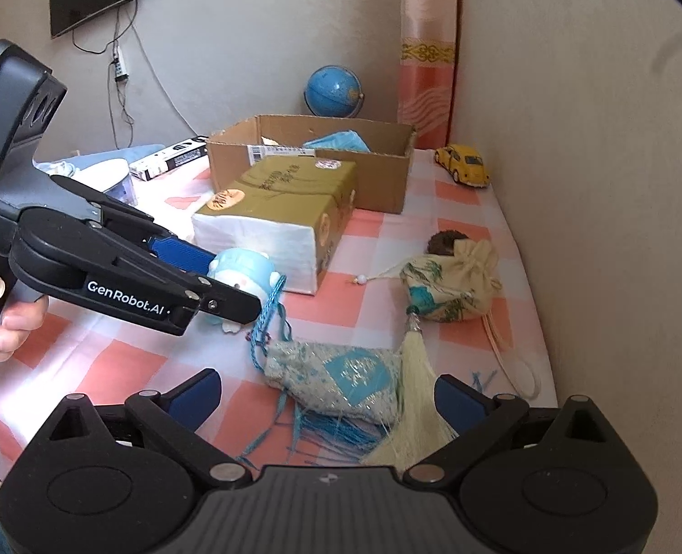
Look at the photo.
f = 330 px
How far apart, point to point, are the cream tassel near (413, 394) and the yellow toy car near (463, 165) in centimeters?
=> 35.2 cm.
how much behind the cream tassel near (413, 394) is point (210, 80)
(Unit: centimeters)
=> 106.8 cm.
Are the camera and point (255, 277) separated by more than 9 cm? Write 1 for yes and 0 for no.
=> 1
